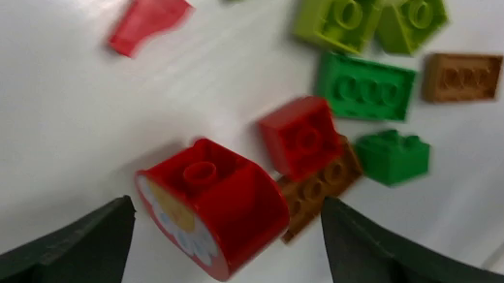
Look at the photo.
[request] Depth estimate for the green lego at 415,11, please. (in centimetres)
[reply] 19.6 centimetres.
[request] Could you tell me the width of the green brick at 367,90? (in centimetres)
[reply] 3.1 centimetres.
[request] Could you work out the distance between the red lego at 214,203 and the green brick at 367,90? (in centimetres)
[reply] 12.6 centimetres.
